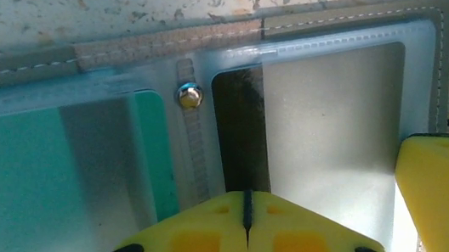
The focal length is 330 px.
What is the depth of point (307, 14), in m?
0.09
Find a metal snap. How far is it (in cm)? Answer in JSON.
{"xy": [190, 94], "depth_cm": 8.0}
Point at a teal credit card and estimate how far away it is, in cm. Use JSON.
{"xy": [23, 165], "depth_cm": 7.3}
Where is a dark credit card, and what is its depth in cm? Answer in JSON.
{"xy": [240, 131], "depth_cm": 8.7}
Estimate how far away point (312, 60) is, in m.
0.09
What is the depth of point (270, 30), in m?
0.09
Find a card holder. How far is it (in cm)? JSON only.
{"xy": [345, 22], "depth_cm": 9.1}
